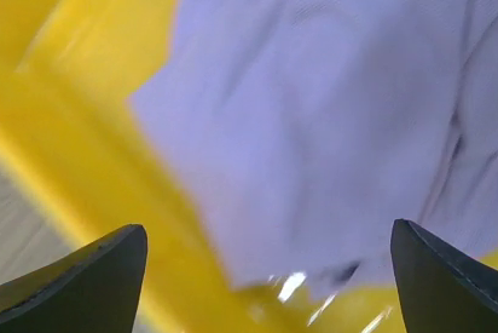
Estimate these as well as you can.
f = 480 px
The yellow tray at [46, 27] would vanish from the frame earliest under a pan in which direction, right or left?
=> Right
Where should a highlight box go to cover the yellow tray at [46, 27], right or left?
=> Left
